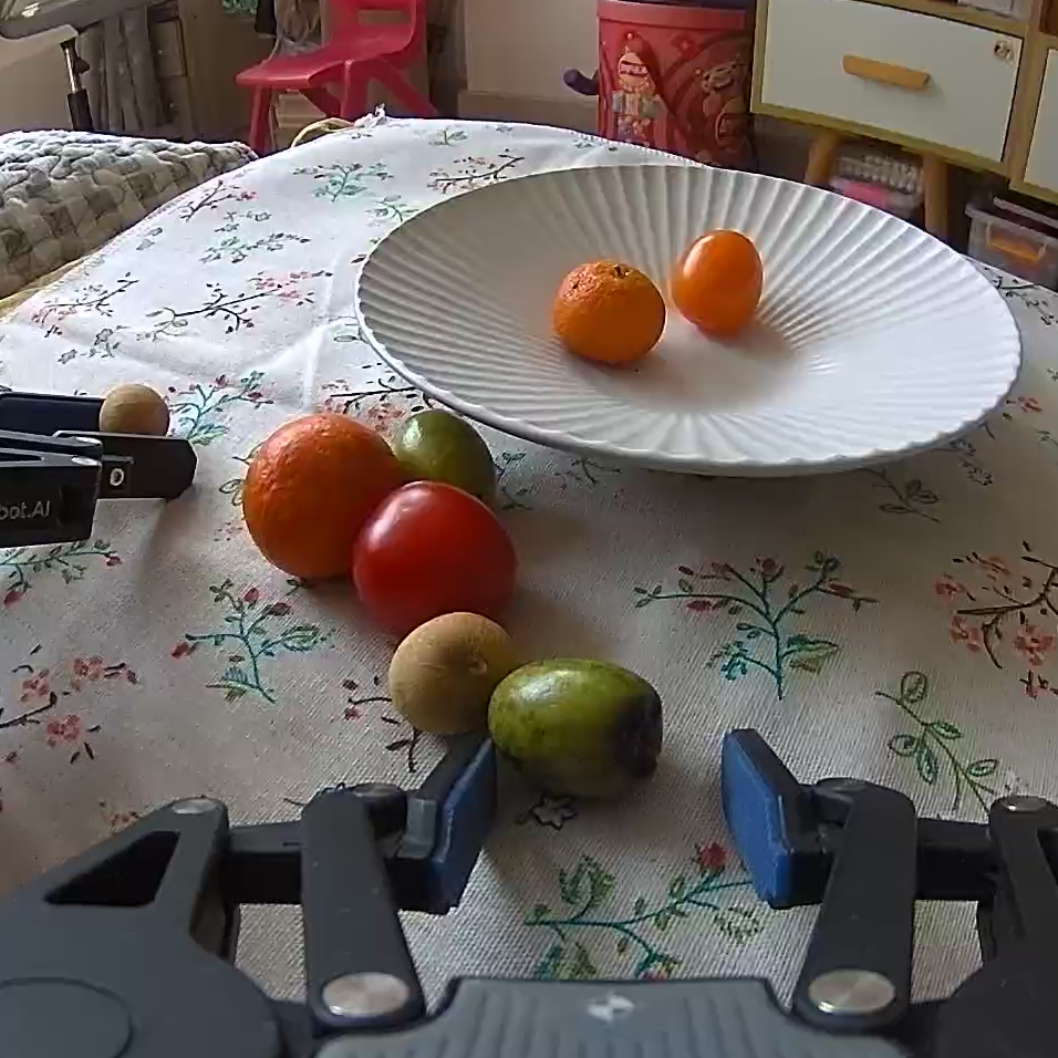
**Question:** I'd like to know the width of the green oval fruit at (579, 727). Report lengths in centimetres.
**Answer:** 3.2 centimetres or so.

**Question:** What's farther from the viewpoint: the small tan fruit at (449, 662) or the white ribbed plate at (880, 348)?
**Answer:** The white ribbed plate is deeper.

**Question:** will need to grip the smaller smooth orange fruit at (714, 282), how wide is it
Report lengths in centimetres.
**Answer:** About 3.2 centimetres across.

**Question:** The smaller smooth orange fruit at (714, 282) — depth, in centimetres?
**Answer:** Estimated at 27.4 centimetres.

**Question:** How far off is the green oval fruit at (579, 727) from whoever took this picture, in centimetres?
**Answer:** 14.0 centimetres.

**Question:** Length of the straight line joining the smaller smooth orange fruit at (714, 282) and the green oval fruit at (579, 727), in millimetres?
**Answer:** Roughly 189 millimetres.

